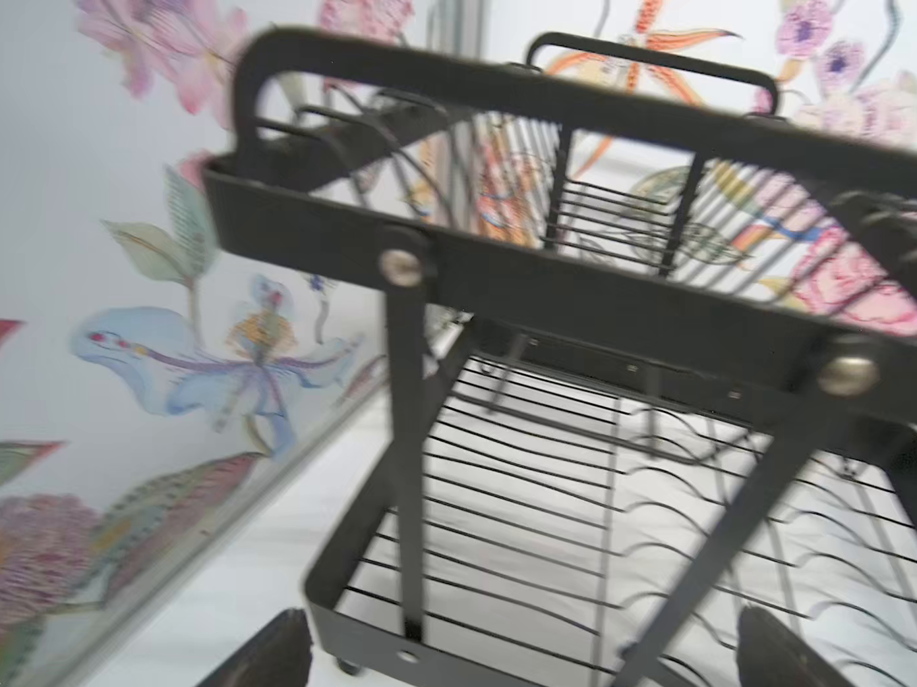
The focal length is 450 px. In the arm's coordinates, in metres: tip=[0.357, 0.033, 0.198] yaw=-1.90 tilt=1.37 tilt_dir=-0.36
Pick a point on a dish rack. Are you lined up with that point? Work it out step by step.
Dish rack: pixel (722, 552)
Going straight down, the gripper lands: below the picture
Gap right in the picture ≈ 0.060 m
Gap up in the picture ≈ 0.029 m
Picture right, in the arm's axes = (cos(yaw), sin(yaw)) = (cos(-1.90), sin(-1.90)) = (-0.323, -0.946)
Picture up, in the arm's axes = (-sin(yaw), cos(yaw)) = (0.946, -0.323)
Move = gap right × picture right + gap up × picture up = 0.060 × (-0.323, -0.946) + 0.029 × (0.946, -0.323) = (0.008, -0.066) m
Goal = tip + move = (0.357, 0.033) + (0.008, -0.066) = (0.365, -0.033) m
Distance to move = √(0.008² + (-0.066)²) = 0.066 m
Lined up (within 0.02 m)? 0.066 ≥ 0.02, so no
